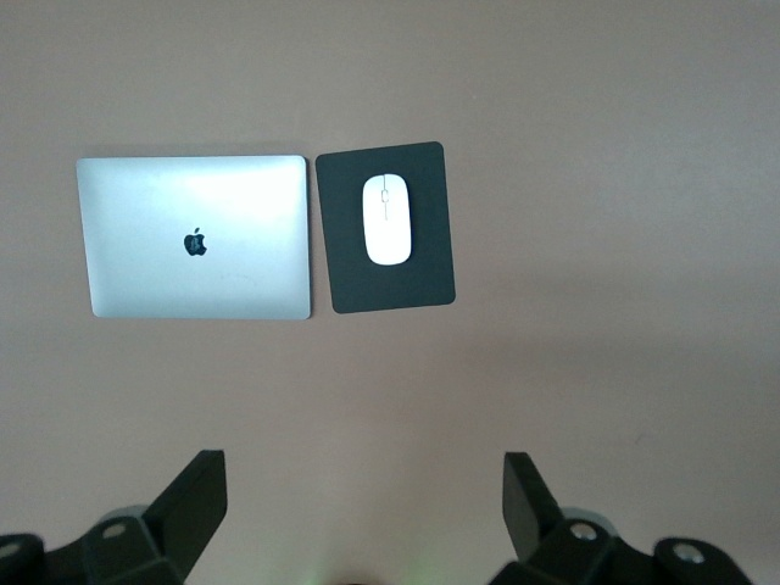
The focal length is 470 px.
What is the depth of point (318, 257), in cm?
62.6
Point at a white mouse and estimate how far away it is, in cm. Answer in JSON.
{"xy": [385, 195], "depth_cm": 59.5}
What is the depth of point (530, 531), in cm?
12.0
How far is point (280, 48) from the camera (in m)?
0.58
